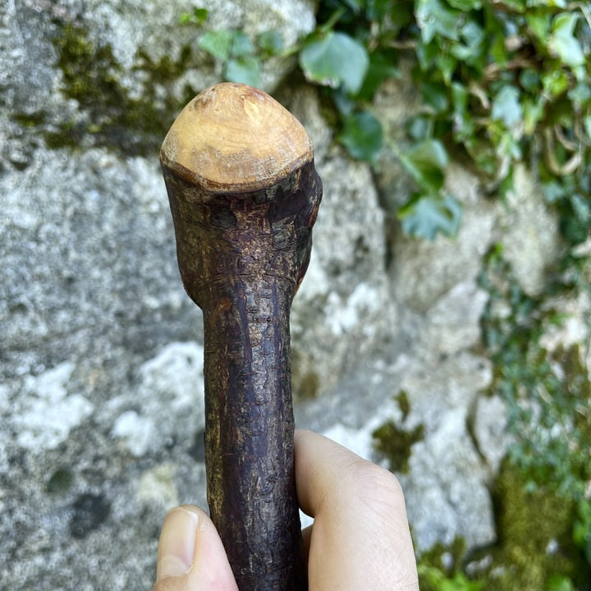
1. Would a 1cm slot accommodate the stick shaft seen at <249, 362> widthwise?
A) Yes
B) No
B
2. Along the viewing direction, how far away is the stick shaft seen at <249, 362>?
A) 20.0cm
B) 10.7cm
A
